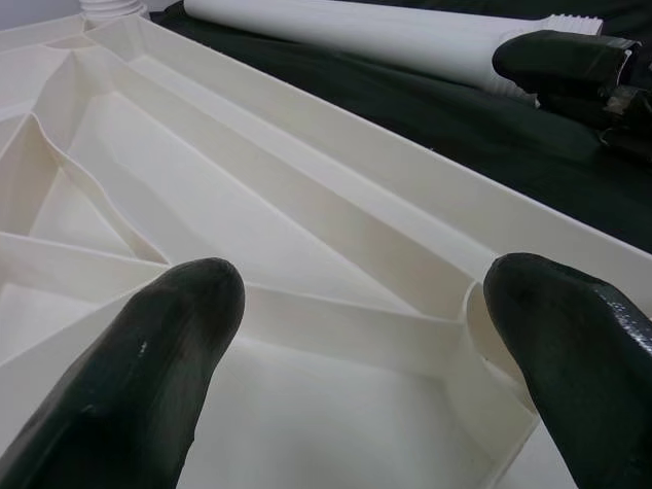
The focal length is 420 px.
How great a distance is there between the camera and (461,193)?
6.81 inches

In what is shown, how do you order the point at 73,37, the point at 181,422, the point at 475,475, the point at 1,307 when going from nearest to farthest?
the point at 181,422, the point at 475,475, the point at 1,307, the point at 73,37

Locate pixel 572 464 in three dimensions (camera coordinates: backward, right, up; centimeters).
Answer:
(-7.2, 4.3, -3.8)

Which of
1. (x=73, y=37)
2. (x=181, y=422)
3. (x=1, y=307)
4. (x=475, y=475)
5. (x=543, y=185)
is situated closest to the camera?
(x=181, y=422)

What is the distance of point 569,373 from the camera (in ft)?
0.236

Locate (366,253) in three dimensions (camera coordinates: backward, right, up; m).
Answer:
(-0.172, 0.017, -0.004)

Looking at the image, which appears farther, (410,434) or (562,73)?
(562,73)

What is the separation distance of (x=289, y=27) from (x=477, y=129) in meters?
0.231

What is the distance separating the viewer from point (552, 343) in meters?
0.077

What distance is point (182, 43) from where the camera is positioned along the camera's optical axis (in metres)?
0.315

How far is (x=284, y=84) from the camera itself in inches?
9.48

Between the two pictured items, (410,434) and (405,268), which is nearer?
(410,434)

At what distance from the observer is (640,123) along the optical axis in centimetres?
20.5

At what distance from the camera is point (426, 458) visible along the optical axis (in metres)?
0.116

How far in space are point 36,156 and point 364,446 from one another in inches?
8.39

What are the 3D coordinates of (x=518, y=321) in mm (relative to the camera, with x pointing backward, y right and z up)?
(-88, 41, -16)

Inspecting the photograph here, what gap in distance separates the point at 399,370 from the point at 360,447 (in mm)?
27

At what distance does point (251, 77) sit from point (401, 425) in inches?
8.64

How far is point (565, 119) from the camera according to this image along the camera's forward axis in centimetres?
25.9

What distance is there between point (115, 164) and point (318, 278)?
0.484 ft

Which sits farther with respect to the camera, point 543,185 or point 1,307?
point 543,185

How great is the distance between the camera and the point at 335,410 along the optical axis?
128 mm

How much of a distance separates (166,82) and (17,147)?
0.129m
